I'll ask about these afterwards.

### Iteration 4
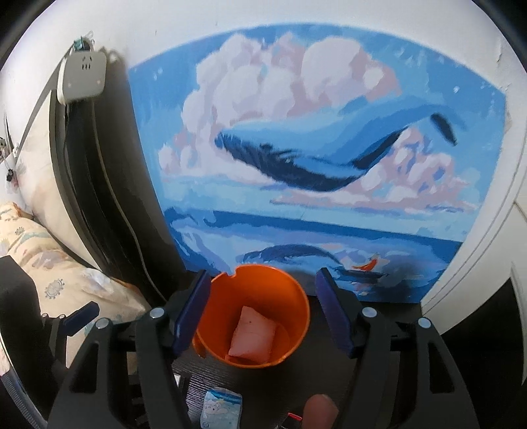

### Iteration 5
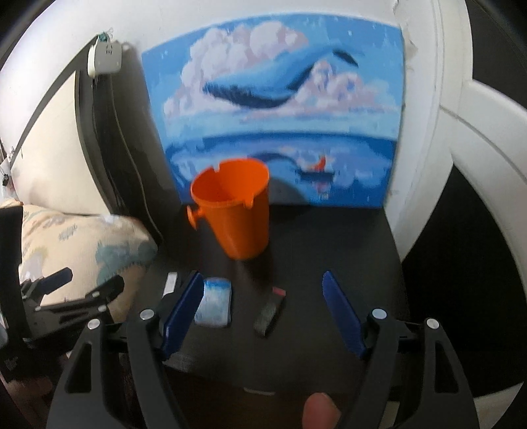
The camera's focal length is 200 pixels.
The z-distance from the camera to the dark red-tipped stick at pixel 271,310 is 0.276 meters.
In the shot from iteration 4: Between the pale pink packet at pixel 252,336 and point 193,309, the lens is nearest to point 193,309.
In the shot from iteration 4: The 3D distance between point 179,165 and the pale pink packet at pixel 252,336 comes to 0.253 meters.
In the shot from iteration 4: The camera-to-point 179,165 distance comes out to 0.251 meters.
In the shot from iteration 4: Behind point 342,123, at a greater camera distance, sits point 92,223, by 0.085 meters.
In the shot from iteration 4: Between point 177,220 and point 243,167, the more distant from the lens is point 177,220.
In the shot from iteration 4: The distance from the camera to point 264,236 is 0.287 meters.
